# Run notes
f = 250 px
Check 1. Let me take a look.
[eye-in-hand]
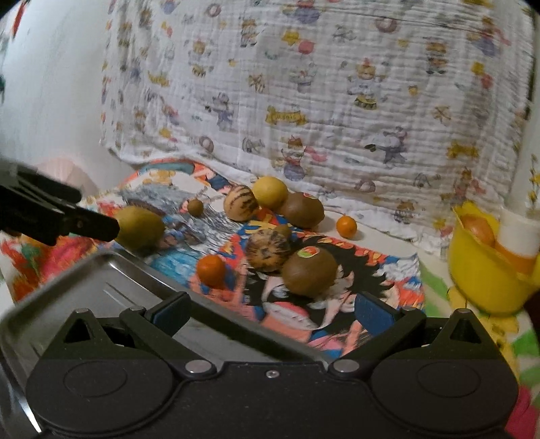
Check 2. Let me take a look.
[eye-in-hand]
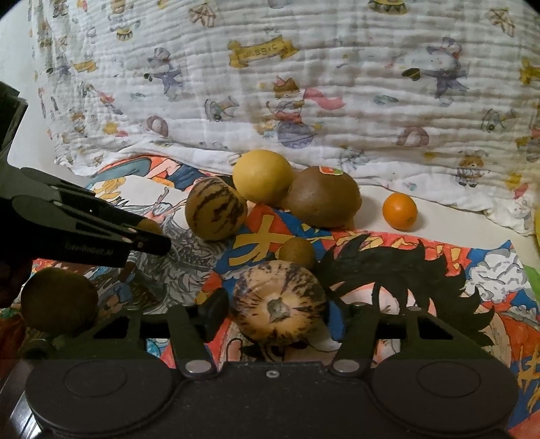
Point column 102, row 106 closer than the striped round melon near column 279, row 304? no
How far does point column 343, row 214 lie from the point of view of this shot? 207 millimeters
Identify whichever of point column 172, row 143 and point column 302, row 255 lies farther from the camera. point column 172, row 143
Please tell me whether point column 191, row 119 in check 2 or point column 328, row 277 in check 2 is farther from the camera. point column 191, row 119 in check 2
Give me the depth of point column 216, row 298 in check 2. 122 millimeters
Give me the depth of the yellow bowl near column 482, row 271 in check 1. 247 millimeters
